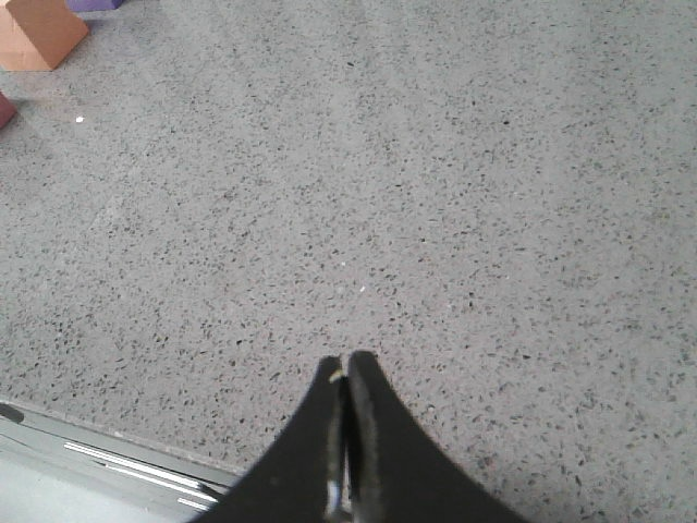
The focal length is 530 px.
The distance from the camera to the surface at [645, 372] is 21.0 cm.
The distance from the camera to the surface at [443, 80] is 34.6 cm.
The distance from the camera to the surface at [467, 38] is 36.5 cm.
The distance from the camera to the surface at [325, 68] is 38.4 cm.
